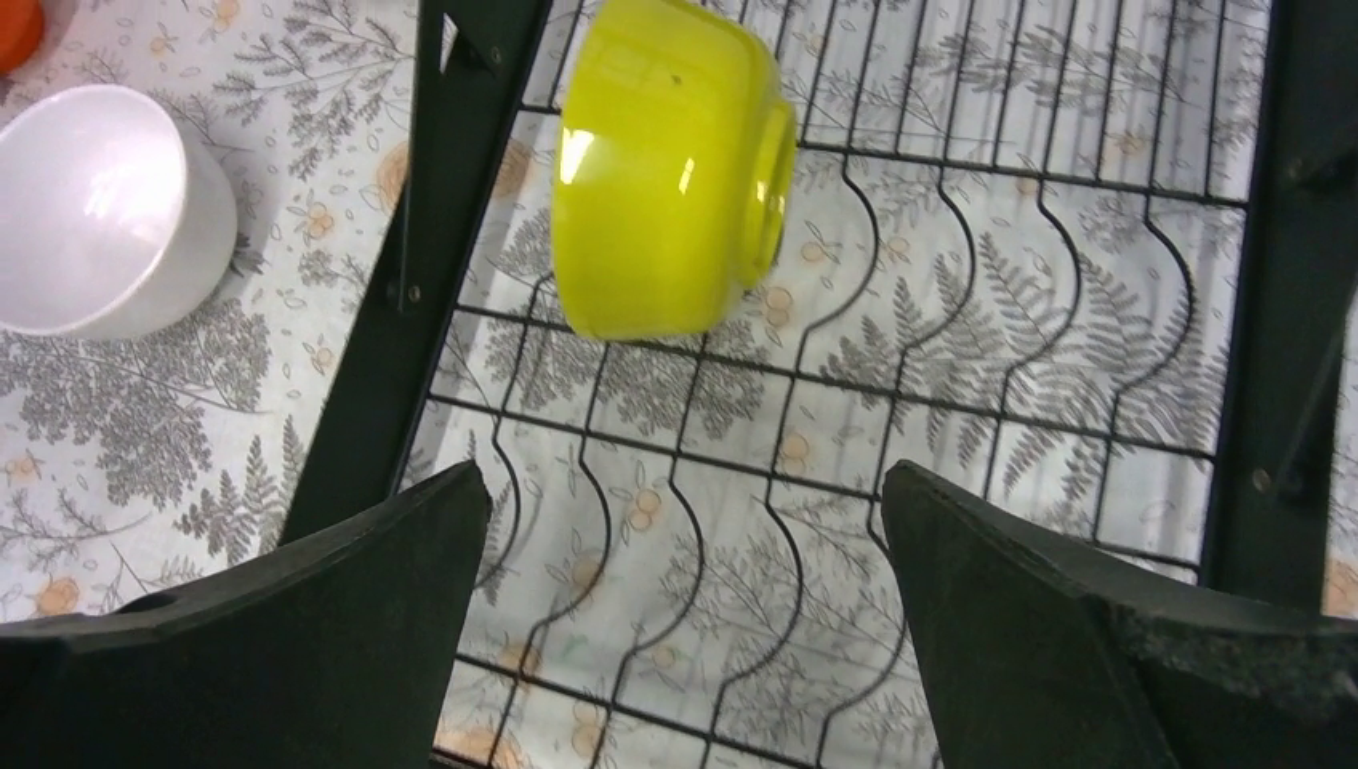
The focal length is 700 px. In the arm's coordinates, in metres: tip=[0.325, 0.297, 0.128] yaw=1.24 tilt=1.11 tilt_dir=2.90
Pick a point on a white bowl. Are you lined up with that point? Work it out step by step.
White bowl: at (116, 188)
Spot straight below the gripper: (740, 509)
Error right in the image: about -0.298 m
Error up in the image: about 0.154 m
Image right, in the arm's axes = (cos(yaw), sin(yaw)) = (cos(1.24), sin(1.24)) = (0.325, 0.946)
Image up, in the arm's axes = (-sin(yaw), cos(yaw)) = (-0.946, 0.325)
Move = error right * image right + error up * image up = -0.298 * (0.325, 0.946) + 0.154 * (-0.946, 0.325) = (-0.243, -0.232) m
Goal = tip + move = (0.325, 0.297) + (-0.243, -0.232) = (0.082, 0.065) m
Distance to move = sqrt((-0.243)^2 + (-0.232)^2) = 0.336 m
Lined up (within 0.02 m)? 0.336 >= 0.02, so no
